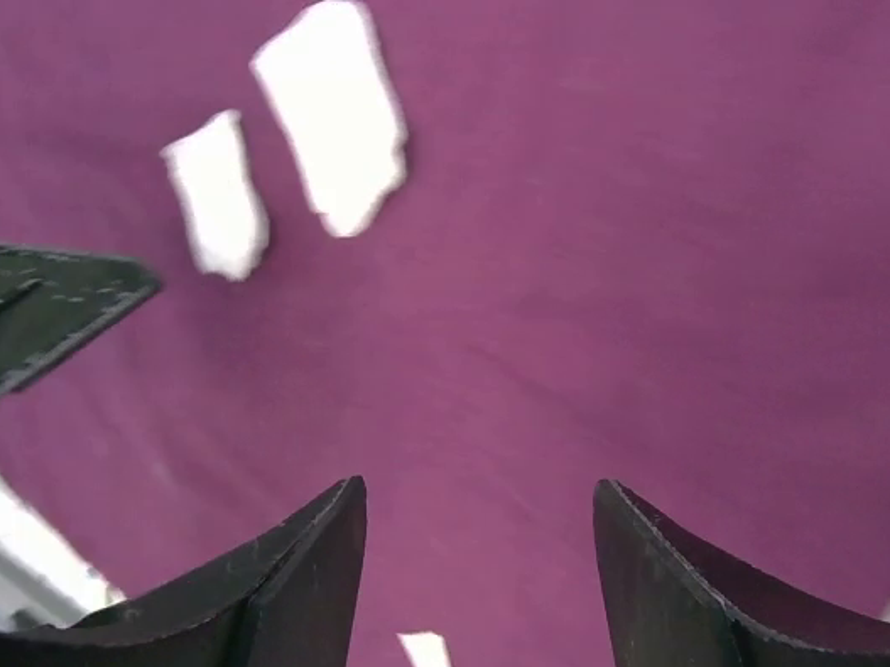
(1) Need the left-right offset of the purple cloth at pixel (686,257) wrt the fingertips.
(A) right by 6.5 centimetres
(B) left by 6.5 centimetres
Solution: (A)
(2) The purple cloth: still ahead of the fingertips after they advance 20 centimetres in the direction they face?
(A) Yes
(B) No
Solution: (B)
